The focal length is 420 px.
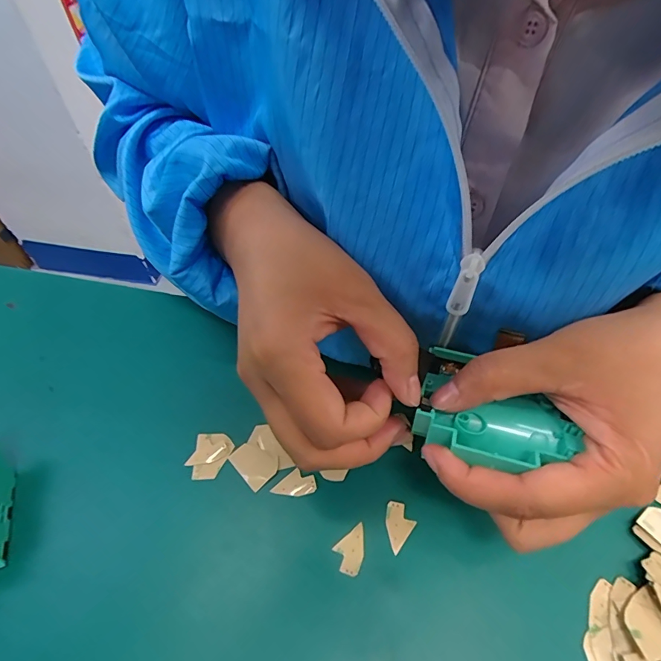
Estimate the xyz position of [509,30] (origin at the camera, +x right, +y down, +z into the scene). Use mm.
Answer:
(73, -123, 171)

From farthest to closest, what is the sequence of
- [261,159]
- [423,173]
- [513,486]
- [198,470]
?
[198,470], [261,159], [423,173], [513,486]

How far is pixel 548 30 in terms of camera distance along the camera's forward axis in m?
0.164

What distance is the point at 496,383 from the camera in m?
0.184

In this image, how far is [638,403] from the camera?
0.171 meters

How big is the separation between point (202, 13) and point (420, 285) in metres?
0.166

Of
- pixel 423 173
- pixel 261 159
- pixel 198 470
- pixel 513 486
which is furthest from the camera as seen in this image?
pixel 198 470

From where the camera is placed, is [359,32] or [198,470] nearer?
[359,32]

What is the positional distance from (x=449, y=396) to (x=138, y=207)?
0.247 metres

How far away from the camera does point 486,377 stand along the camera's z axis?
0.185 meters

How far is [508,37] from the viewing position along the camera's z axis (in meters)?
0.172

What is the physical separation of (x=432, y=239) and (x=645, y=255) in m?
0.089

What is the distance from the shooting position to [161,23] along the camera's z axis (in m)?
0.233

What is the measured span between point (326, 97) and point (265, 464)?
20.7 centimetres

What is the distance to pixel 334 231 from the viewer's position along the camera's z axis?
0.208 metres

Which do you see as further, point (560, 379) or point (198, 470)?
point (198, 470)

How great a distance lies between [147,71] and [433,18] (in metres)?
0.191

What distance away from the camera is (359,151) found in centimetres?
19.3

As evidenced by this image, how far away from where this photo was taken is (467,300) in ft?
0.655

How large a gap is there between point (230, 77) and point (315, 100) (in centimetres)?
6.5

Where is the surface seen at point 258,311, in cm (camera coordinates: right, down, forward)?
(-3.1, -0.8, 18.1)

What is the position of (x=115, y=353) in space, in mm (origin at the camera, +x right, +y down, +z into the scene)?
(-185, 20, 361)

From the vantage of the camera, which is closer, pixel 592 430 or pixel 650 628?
pixel 592 430
